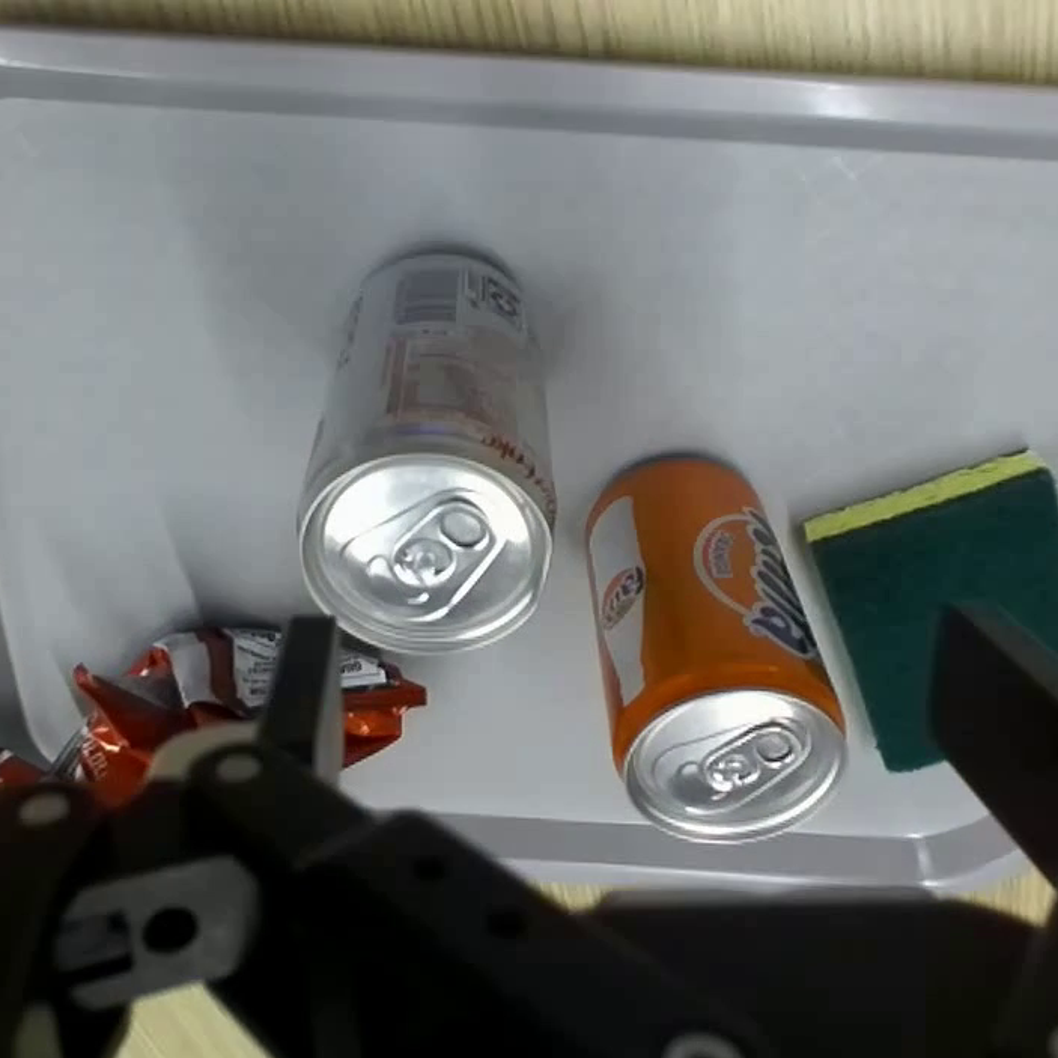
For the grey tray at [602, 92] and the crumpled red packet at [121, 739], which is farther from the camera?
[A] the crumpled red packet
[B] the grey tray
A
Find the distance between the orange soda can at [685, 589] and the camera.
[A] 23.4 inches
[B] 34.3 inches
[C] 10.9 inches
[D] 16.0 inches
C
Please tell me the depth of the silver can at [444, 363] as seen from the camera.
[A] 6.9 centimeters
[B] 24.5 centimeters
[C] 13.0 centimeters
B
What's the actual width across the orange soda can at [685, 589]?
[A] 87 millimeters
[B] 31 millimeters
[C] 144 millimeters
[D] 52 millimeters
D
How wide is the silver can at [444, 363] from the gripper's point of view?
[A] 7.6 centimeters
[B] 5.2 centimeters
B
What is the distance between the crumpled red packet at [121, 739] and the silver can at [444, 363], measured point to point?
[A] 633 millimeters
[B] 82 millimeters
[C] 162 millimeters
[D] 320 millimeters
C
